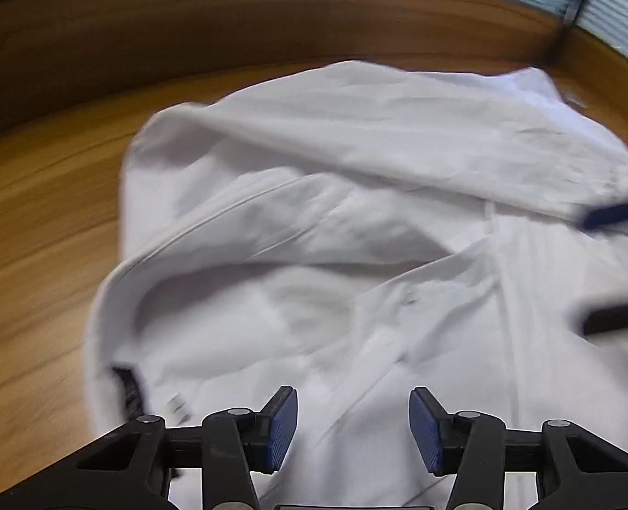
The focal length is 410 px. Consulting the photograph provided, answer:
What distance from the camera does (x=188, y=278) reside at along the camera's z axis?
0.714 ft

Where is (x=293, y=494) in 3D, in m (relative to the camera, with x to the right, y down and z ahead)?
(-0.010, 0.093, 0.140)

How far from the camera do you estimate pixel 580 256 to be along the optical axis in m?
0.283

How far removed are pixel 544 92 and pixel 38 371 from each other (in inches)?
27.73

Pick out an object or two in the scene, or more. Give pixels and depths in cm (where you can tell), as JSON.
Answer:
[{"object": "dark neck label", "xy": [127, 392], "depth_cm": 16.3}, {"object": "white button-up shirt", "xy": [387, 222], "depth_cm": 25.7}, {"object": "wooden table", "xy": [4, 299]}]

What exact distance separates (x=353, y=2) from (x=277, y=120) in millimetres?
270

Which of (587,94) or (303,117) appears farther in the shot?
(587,94)

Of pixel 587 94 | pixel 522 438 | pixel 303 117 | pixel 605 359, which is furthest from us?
pixel 587 94

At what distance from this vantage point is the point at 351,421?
173 millimetres

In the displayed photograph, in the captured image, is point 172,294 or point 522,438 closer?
point 522,438

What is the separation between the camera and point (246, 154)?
27.7 centimetres

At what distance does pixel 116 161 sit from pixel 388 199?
215 millimetres

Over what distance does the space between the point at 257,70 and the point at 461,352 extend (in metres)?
0.373

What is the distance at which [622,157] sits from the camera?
453 mm

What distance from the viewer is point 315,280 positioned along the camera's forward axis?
243 millimetres

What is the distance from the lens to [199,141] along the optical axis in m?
0.267

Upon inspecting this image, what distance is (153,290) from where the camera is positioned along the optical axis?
0.204 m

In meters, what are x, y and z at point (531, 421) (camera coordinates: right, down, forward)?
(0.119, 0.092, 0.189)
